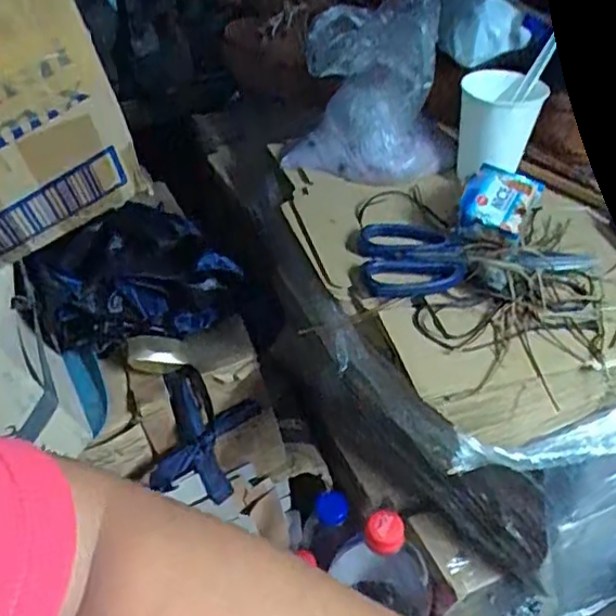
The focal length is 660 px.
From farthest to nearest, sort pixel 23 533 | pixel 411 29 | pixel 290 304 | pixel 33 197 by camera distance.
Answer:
pixel 290 304, pixel 411 29, pixel 33 197, pixel 23 533

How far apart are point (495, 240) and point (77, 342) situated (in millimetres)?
355

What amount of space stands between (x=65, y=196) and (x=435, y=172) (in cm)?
32.6

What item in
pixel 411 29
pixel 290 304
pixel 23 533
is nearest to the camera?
pixel 23 533

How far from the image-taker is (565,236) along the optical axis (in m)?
0.537

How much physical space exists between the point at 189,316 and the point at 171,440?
0.107m

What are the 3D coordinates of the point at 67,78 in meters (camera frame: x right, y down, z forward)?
(-0.137, -0.131, 0.376)

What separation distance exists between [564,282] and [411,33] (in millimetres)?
228

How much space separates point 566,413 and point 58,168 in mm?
368

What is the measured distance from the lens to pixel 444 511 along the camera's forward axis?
0.613 m

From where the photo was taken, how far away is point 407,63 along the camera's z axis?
53.8 centimetres

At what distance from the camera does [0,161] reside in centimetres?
38.6

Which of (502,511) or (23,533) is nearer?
(23,533)

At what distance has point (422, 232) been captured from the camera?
520 mm

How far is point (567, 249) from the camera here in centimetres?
52.6

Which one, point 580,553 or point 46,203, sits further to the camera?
point 580,553

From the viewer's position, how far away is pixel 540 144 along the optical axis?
1.933 feet

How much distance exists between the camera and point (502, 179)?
1.756 feet

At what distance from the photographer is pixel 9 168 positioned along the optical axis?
39.4cm

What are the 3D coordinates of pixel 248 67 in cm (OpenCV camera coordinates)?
(-6.7, -27.3, 75.1)

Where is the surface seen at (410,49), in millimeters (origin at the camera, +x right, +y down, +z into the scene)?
(82, -207, 529)

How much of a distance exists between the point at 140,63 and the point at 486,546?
26.04 inches
